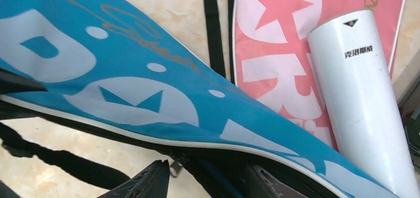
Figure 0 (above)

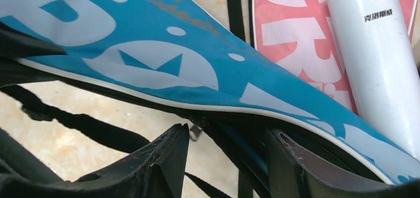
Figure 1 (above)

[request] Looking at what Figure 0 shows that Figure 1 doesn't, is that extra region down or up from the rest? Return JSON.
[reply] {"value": "up"}
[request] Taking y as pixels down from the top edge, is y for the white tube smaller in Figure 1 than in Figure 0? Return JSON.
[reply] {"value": "yes"}
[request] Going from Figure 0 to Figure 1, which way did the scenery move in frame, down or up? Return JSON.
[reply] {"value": "up"}
